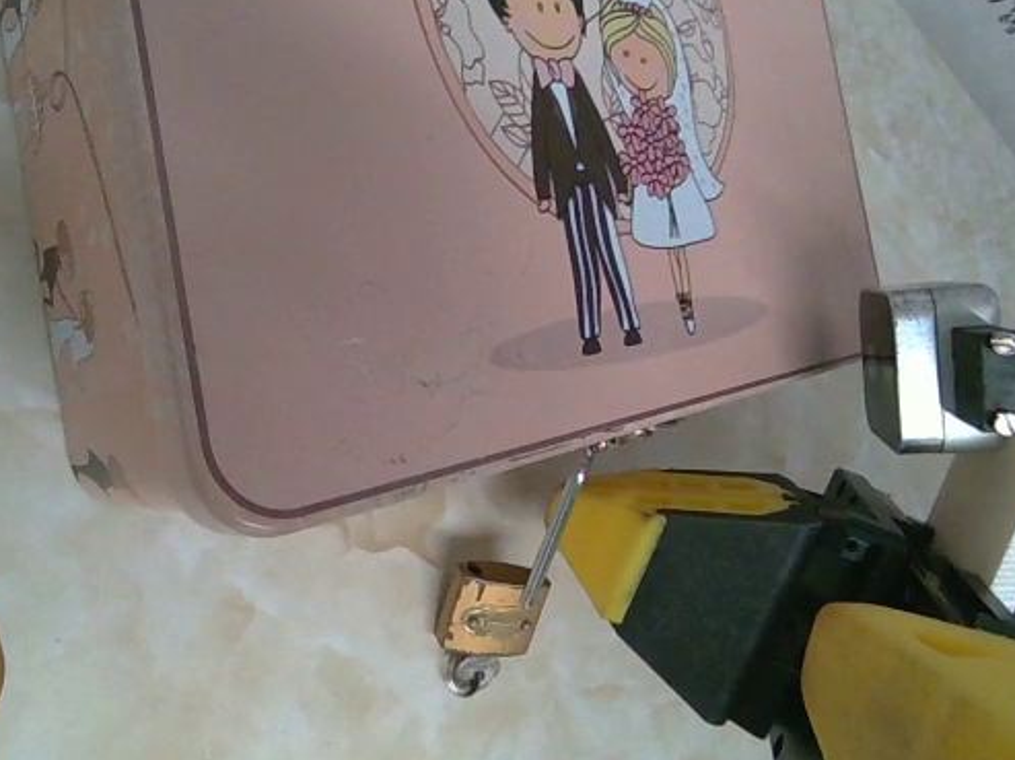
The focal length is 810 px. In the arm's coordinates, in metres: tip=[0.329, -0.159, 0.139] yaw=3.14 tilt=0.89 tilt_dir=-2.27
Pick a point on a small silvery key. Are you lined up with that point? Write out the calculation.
Small silvery key: at (474, 676)
Where the gripper would land if it went straight down: (73, 562)
Error right in the picture ≈ 0.123 m
Error up in the picture ≈ -0.040 m
Picture right, in the arm's axes = (cos(yaw), sin(yaw)) = (cos(3.14), sin(3.14)) = (-1.000, 0.002)
Picture up, in the arm's axes = (-sin(yaw), cos(yaw)) = (-0.002, -1.000)
Move = error right × picture right + error up × picture up = 0.123 × (-1.000, 0.002) + (-0.040) × (-0.002, -1.000) = (-0.123, 0.040) m
Target = tip + move = (0.329, -0.159) + (-0.123, 0.040) = (0.206, -0.119) m
Distance to move = √((-0.123)² + 0.040²) = 0.129 m
Lined up (within 0.02 m)? 0.129 ≥ 0.02, so no
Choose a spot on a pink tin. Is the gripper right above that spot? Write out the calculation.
Pink tin: at (369, 194)
Where the gripper would land if it went straight down: (73, 562)
Error right in the picture ≈ 0.022 m
Error up in the picture ≈ 0.071 m
Picture right, in the arm's axes = (cos(yaw), sin(yaw)) = (cos(3.14), sin(3.14)) = (-1.000, 0.002)
Picture up, in the arm's axes = (-sin(yaw), cos(yaw)) = (-0.002, -1.000)
Move = error right × picture right + error up × picture up = 0.022 × (-1.000, 0.002) + 0.071 × (-0.002, -1.000) = (-0.022, -0.071) m
Target = tip + move = (0.329, -0.159) + (-0.022, -0.071) = (0.307, -0.230) m
Distance to move = √((-0.022)² + (-0.071)²) = 0.074 m
Lined up (within 0.02 m)? 0.074 ≥ 0.02, so no
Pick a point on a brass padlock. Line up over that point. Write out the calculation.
Brass padlock: at (499, 606)
Where the gripper would land if it went straight down: (73, 562)
Error right in the picture ≈ 0.120 m
Error up in the picture ≈ -0.017 m
Picture right, in the arm's axes = (cos(yaw), sin(yaw)) = (cos(3.14), sin(3.14)) = (-1.000, 0.002)
Picture up, in the arm's axes = (-sin(yaw), cos(yaw)) = (-0.002, -1.000)
Move = error right × picture right + error up × picture up = 0.120 × (-1.000, 0.002) + (-0.017) × (-0.002, -1.000) = (-0.120, 0.017) m
Target = tip + move = (0.329, -0.159) + (-0.120, 0.017) = (0.209, -0.142) m
Distance to move = √((-0.120)² + 0.017²) = 0.121 m
Already lined up (within 0.02 m)? 0.121 ≥ 0.02, so no
